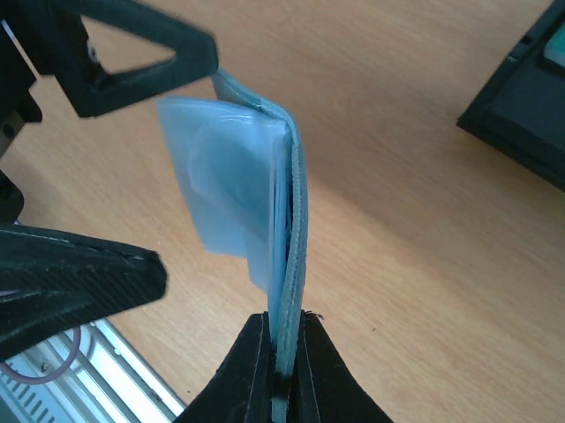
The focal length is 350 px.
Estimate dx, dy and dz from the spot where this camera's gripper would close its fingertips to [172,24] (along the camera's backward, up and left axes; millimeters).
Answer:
(-30, 101, 40)

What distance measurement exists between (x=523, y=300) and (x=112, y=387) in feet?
1.30

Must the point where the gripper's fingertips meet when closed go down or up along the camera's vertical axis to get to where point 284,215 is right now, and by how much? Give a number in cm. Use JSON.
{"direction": "up", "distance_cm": 3.2}

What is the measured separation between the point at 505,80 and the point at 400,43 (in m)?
0.13

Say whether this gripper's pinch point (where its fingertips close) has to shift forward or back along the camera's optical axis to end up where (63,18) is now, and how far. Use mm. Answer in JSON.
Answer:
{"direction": "forward", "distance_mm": 36}

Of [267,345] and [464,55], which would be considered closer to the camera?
[267,345]

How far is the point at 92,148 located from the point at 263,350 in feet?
1.36

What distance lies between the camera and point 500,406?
284mm

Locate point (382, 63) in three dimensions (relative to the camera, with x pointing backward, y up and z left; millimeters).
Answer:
(-364, 153, -108)

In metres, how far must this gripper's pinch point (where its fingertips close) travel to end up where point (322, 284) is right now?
0.24

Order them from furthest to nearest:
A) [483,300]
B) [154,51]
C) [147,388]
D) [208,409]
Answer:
[154,51], [147,388], [483,300], [208,409]

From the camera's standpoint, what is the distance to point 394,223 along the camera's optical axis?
32.9 centimetres

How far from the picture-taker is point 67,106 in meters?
0.43

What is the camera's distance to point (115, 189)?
39.2 cm

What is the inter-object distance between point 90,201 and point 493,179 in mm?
424

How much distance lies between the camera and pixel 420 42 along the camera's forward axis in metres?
0.36

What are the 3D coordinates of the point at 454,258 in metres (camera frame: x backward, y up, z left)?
(-0.313, -0.045, -0.158)

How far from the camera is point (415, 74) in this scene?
1.163 ft

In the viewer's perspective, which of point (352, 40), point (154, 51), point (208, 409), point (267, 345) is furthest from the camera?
point (154, 51)

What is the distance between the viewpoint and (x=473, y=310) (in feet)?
0.99

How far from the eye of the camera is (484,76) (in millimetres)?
341

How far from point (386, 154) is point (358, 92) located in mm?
74

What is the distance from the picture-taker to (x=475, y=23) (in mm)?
354

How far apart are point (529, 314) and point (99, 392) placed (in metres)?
0.41

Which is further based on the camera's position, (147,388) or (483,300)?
(147,388)

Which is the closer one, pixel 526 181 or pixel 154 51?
pixel 526 181

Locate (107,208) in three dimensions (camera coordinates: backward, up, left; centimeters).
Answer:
(-39.0, 0.1, 19.5)
